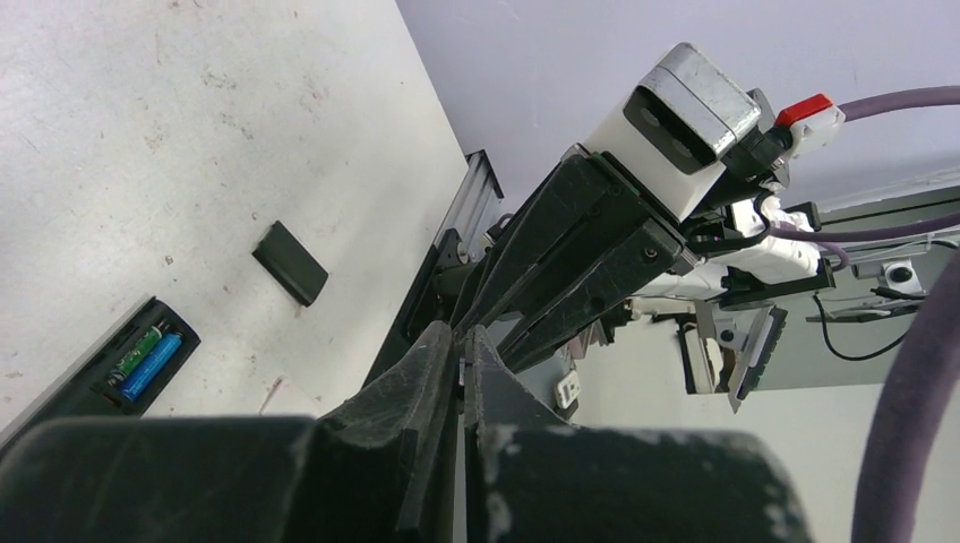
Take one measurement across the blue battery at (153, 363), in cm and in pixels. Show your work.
Actual size ≈ 4.2 cm
Opposite edges: (125, 396), (178, 334)
Size in pixels = √((178 − 125)² + (396 − 334)²) = 82 px
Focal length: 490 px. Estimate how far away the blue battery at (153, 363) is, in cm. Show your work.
Distance = focal length × actual size ÷ size in pixels = 490 × 4.2 ÷ 82 = 25.1 cm
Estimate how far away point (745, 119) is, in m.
0.178
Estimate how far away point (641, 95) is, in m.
0.192
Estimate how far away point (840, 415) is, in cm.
217.4
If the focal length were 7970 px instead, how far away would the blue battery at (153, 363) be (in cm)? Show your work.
Distance = focal length × actual size ÷ size in pixels = 7970 × 4.2 ÷ 82 = 408.2 cm
